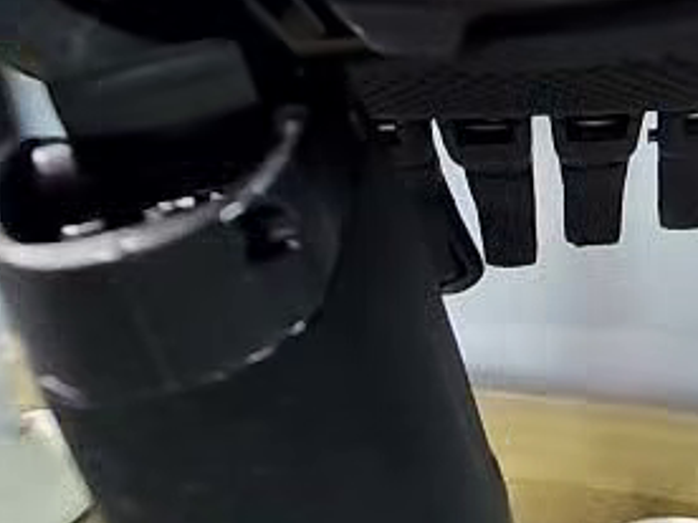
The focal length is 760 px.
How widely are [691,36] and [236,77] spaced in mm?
35

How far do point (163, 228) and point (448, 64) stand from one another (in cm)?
2.6

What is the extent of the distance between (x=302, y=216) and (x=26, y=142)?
0.080ft

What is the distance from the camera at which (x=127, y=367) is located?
2.39 inches

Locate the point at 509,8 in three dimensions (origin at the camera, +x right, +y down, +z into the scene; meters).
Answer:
(0.011, -0.018, 0.054)

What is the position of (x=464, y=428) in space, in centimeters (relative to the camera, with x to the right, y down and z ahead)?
(1.1, 1.6, 7.3)

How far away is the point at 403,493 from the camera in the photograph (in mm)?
68

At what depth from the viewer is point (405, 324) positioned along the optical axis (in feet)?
0.223

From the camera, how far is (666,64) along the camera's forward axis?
0.205 ft

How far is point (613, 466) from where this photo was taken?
1.045 ft

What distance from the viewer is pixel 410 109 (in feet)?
0.244

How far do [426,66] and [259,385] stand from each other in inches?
1.18

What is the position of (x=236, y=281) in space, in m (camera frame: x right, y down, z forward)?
(-0.008, 0.002, 0.059)

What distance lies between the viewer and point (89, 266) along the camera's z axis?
0.058 meters

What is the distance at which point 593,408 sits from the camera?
1.050 feet

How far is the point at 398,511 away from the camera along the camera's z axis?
2.66 inches
